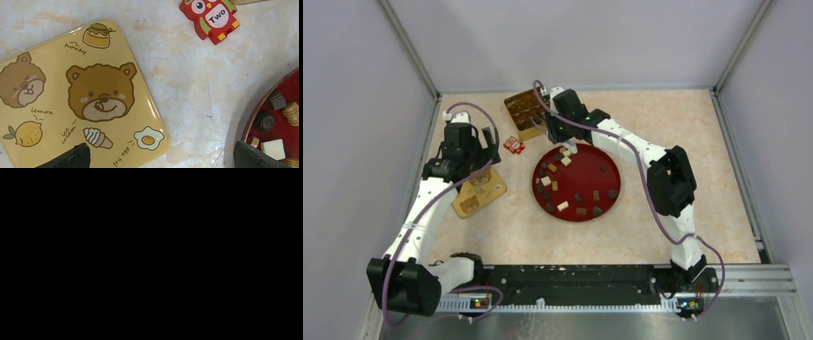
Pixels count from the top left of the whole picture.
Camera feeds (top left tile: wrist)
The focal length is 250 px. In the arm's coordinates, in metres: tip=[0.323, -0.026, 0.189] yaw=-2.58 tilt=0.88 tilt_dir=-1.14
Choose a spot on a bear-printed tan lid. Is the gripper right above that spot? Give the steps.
Bear-printed tan lid: at (69, 99)
Where the gripper would land: (141, 132)
Gap right in the picture ~ -0.086 m
Gap up in the picture ~ 0.039 m
Picture right, in the arm's axes = (cos(yaw), sin(yaw)) = (cos(-2.58), sin(-2.58)) = (-0.846, -0.533)
Picture up, in the arm's axes = (-sin(yaw), cos(yaw)) = (0.533, -0.846)
Move = gap right * picture right + gap up * picture up = -0.086 * (-0.846, -0.533) + 0.039 * (0.533, -0.846) = (0.094, 0.013) m
Goal = tip + move = (0.323, -0.026) + (0.094, 0.013) = (0.417, -0.013) m
Distance to move = sqrt(0.094**2 + 0.013**2) = 0.095 m
Lined up (within 0.02 m)? 0.095 >= 0.02, so no
